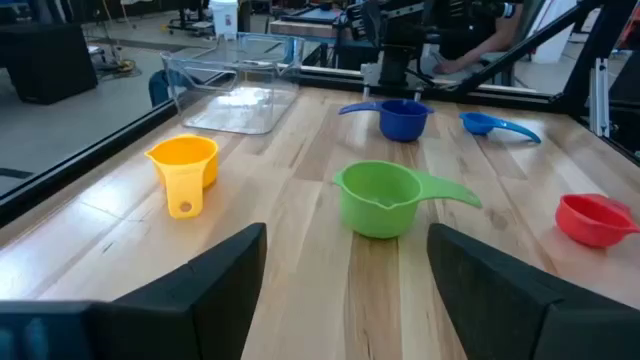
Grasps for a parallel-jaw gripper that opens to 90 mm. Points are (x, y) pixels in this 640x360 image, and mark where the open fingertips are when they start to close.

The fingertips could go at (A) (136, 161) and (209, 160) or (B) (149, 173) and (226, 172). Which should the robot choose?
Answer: B

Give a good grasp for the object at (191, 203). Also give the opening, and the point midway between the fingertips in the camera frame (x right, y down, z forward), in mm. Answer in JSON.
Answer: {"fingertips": [[144, 180], [224, 179]], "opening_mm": 86, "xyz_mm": [-152, -3, 357]}

